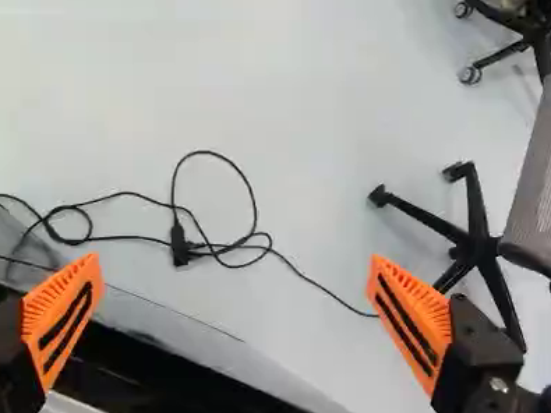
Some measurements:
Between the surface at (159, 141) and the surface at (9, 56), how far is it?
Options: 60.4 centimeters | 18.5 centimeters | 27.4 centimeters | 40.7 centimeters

60.4 centimeters

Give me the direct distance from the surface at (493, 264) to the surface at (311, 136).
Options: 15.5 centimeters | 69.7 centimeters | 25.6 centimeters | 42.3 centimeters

69.7 centimeters

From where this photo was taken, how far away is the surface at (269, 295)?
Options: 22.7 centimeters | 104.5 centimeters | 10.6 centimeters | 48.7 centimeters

104.5 centimeters

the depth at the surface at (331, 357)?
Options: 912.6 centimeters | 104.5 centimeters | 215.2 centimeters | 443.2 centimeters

104.5 centimeters

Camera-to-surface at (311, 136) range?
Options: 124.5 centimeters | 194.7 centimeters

124.5 centimeters

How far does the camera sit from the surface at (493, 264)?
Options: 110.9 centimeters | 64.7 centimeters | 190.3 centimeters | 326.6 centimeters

110.9 centimeters

